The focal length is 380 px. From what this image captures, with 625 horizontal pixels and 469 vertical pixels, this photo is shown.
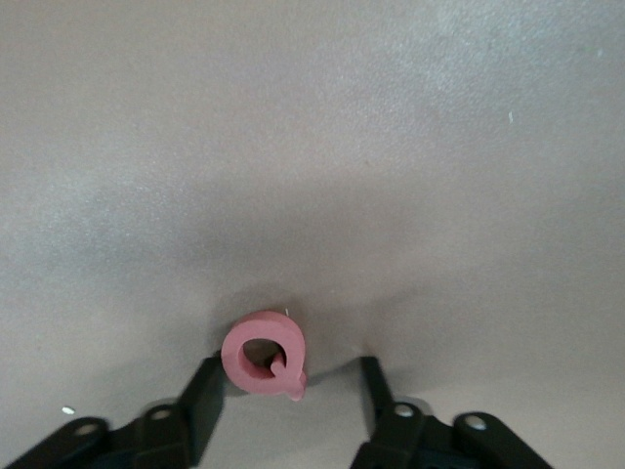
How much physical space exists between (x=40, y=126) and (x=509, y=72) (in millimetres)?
168

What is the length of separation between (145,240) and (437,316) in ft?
0.383

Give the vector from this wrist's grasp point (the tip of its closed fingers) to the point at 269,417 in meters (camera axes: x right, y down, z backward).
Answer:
(-0.009, 0.017, 0.004)

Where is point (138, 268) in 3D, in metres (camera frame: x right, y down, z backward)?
(-0.070, 0.013, -0.148)

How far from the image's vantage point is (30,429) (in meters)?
0.168

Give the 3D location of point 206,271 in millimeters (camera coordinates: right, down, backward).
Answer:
(-42, 14, -147)

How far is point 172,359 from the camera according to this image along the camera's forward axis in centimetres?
15.6

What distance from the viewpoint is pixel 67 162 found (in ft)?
0.462

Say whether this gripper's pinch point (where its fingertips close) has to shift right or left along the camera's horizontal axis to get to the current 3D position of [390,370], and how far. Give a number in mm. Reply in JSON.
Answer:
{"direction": "right", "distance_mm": 41}

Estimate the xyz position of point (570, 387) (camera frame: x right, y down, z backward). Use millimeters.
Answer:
(102, 60, -149)

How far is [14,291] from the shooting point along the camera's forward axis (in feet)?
0.504

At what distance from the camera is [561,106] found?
127 millimetres

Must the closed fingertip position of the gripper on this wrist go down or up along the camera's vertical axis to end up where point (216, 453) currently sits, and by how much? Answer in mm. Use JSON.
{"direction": "down", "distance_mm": 36}

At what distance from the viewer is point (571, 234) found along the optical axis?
0.447 ft

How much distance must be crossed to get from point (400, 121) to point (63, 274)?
0.470 feet

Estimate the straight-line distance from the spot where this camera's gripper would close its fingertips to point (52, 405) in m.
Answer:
0.106

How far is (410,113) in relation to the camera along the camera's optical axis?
13.1 cm

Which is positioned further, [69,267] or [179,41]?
[69,267]

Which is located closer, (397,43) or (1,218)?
(397,43)

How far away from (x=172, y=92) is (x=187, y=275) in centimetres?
6.8

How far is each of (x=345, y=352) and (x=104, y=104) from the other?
0.130 meters

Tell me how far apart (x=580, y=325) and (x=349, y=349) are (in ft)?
0.293

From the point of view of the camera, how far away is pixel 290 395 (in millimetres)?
149

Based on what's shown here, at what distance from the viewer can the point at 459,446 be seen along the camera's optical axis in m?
0.100
